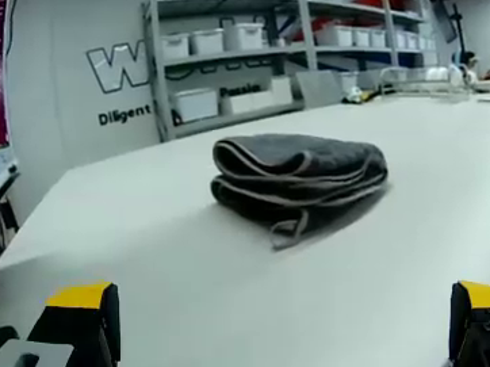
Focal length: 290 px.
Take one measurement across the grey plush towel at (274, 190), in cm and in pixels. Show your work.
Actual size: about 22.1 cm
Opposite edges: (211, 190), (379, 190)
Apparent size = 379 - 211 = 168 px
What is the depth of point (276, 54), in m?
3.236
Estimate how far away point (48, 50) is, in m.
1.791
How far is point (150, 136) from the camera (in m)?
2.637
